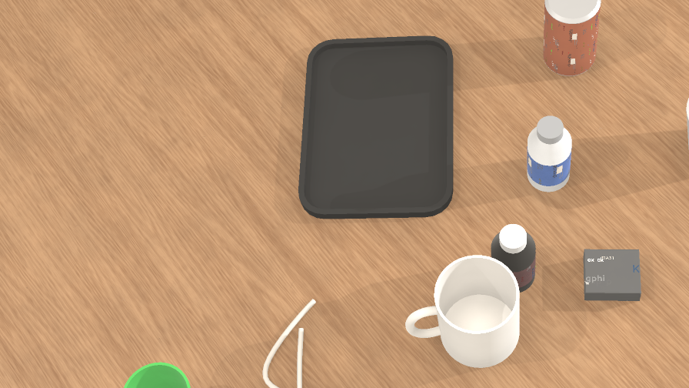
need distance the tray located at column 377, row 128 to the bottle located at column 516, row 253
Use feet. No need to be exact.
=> 1
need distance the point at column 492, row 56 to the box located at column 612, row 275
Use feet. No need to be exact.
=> 1
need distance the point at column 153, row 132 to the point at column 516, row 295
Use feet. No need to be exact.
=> 2
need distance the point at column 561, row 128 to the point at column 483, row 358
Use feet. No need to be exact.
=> 1
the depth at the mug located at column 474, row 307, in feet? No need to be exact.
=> 5
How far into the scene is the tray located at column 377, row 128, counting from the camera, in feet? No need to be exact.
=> 5
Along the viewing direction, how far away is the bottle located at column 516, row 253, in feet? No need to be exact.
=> 4
